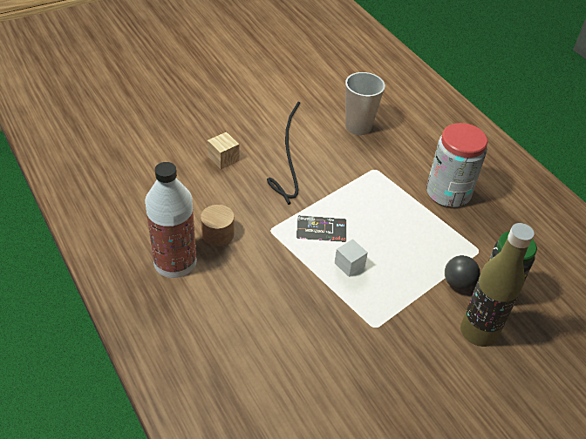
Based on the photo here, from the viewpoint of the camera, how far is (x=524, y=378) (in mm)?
1047

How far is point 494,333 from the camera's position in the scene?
105.7 centimetres

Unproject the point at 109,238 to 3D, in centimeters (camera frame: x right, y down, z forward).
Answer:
(-30.5, 3.1, 118.9)

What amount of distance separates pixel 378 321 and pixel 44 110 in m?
0.784

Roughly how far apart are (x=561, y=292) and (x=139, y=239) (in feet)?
2.305

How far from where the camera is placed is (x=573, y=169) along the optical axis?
2.553m

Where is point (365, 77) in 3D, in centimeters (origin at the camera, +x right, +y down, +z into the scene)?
(14.1, -27.5, 137.6)

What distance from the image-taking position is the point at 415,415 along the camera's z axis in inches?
39.24

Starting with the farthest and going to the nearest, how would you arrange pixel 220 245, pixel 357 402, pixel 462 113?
pixel 462 113 → pixel 220 245 → pixel 357 402

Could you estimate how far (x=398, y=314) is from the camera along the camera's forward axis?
1.115 meters

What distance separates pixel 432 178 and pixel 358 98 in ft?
0.685

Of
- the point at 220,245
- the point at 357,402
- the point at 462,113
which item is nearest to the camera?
the point at 357,402

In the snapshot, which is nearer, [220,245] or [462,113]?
[220,245]

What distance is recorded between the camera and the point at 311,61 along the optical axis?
156.8 cm

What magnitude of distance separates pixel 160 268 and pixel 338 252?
0.285 metres

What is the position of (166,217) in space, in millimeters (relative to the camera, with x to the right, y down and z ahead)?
(-184, -3, 1036)

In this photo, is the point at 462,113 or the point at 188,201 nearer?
the point at 188,201

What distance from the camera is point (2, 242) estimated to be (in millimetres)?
2180

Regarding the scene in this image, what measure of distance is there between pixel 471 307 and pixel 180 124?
67.6 cm

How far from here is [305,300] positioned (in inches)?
44.24

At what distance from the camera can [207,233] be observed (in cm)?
117.2

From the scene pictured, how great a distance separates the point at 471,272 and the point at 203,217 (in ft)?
1.445
